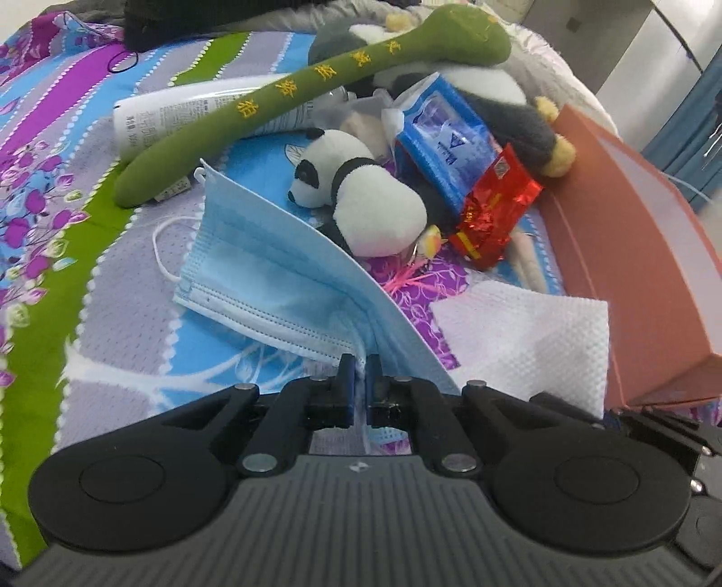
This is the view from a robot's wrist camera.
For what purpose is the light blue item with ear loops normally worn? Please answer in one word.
Protection
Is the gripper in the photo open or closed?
The gripper appears closed, with its two fingers very near each other.
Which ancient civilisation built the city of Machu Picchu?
Machu Picchu was built by the Inca civilisation.
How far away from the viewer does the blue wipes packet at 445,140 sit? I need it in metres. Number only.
0.251
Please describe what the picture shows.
A black gripper is positioned over a colourful patterned fabric on which a light blue face mask, a panda plush toy, a long green object, several packets and other items are scattered.
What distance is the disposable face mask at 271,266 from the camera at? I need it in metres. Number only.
0.161
